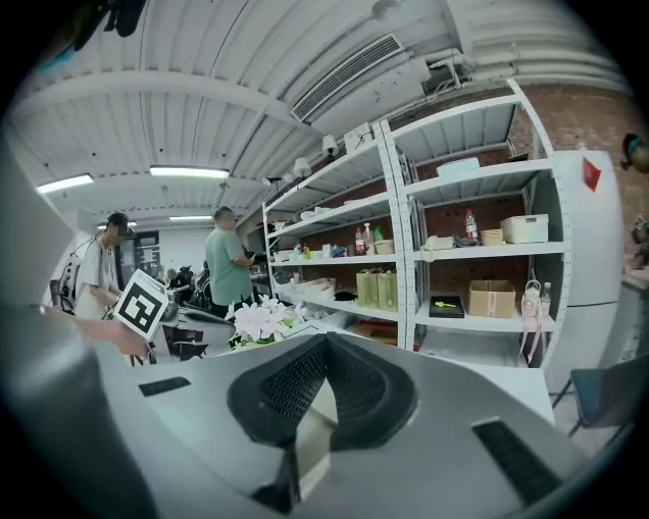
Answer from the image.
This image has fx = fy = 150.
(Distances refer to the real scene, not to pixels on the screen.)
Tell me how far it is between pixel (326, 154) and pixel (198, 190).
329.0 centimetres.
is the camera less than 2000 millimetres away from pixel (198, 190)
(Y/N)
N.
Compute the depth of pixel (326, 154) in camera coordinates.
139.4 centimetres.
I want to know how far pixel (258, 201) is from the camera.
388.9 centimetres.
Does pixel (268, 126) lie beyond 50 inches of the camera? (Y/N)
Y.
